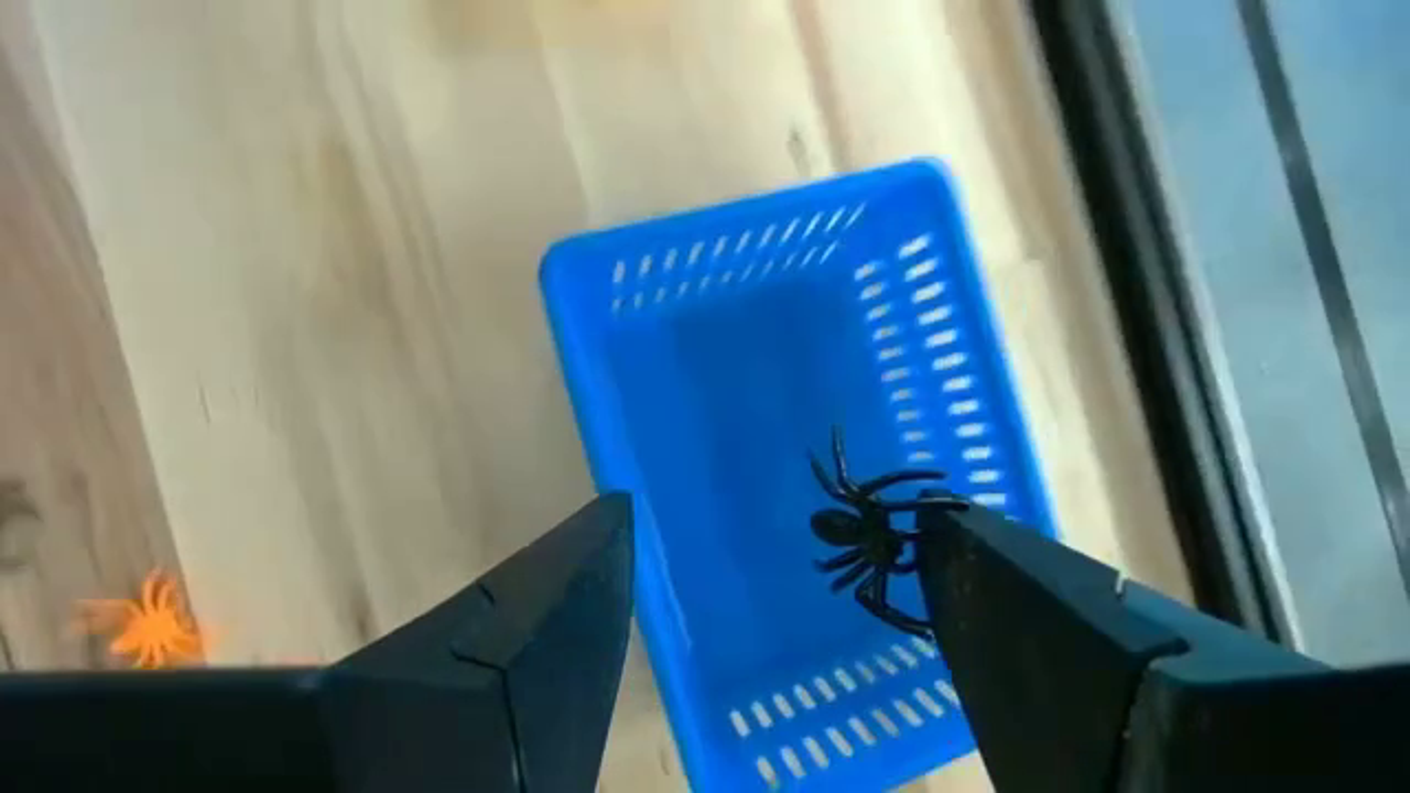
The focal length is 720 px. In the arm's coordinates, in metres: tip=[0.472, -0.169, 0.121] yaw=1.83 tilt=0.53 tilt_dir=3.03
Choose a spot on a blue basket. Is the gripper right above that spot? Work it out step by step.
Blue basket: pixel (659, 331)
Spot straight below the gripper: (672, 508)
Gap right in the image ~ -0.006 m
Gap up in the image ~ 0.055 m
Image right, in the arm's axes = (cos(yaw), sin(yaw)) = (cos(1.83), sin(1.83)) = (-0.256, 0.967)
Image up, in the arm's axes = (-sin(yaw), cos(yaw)) = (-0.967, -0.256)
Move = gap right * image right + gap up * image up = -0.006 * (-0.256, 0.967) + 0.055 * (-0.967, -0.256) = (-0.052, -0.020) m
Goal = tip + move = (0.472, -0.169) + (-0.052, -0.020) = (0.420, -0.189) m
Distance to move = sqrt((-0.052)**2 + (-0.020)**2) = 0.056 m
Lined up (within 0.02 m)? 0.056 >= 0.02, so no
